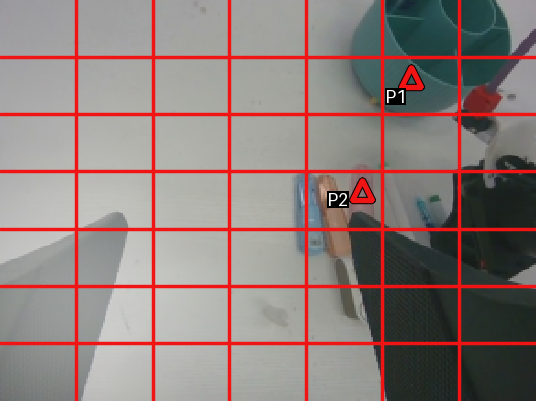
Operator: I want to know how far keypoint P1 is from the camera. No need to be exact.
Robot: 14 inches
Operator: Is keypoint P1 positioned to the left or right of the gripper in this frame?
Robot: right
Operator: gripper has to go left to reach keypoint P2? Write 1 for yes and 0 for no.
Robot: 0
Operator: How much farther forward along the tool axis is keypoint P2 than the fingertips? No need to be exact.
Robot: 7 inches
